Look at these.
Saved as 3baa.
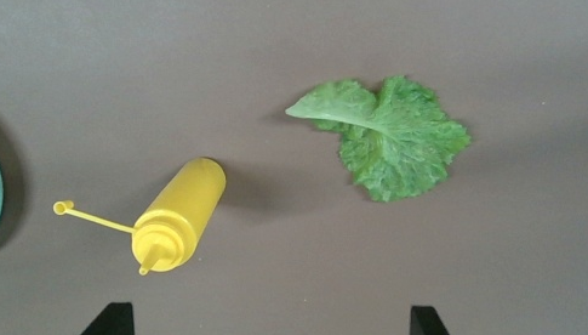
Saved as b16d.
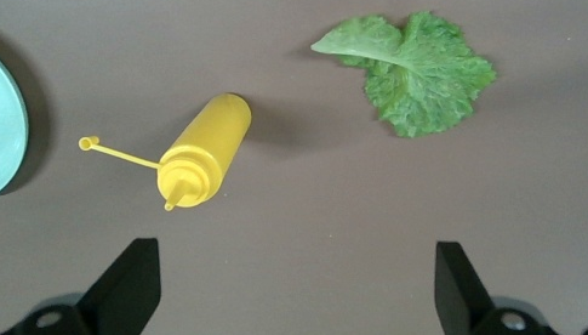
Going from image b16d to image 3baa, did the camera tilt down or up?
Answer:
up
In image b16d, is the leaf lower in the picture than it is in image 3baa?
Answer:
no
